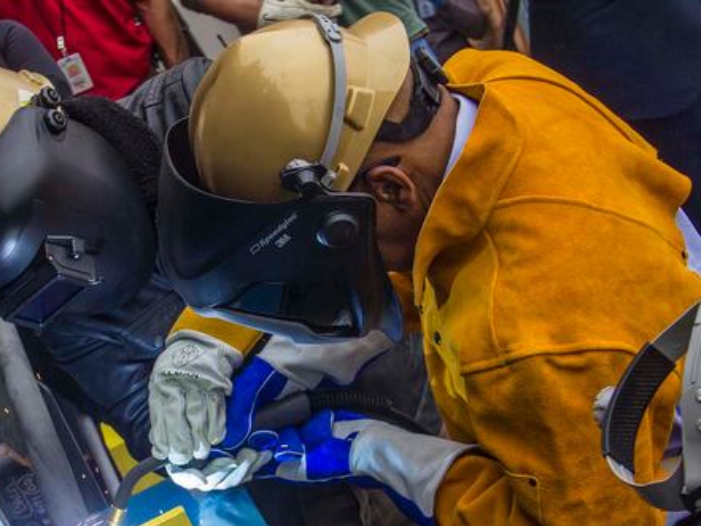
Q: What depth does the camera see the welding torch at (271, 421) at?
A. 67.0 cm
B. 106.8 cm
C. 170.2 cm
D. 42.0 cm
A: C
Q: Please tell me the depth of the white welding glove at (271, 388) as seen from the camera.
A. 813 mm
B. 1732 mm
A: B
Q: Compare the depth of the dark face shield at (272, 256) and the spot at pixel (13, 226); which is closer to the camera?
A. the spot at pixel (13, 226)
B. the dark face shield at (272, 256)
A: B
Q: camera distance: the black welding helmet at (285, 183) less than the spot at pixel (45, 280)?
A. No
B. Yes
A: B
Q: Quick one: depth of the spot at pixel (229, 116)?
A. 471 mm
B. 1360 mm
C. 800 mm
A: B
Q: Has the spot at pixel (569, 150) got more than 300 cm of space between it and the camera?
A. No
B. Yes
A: A
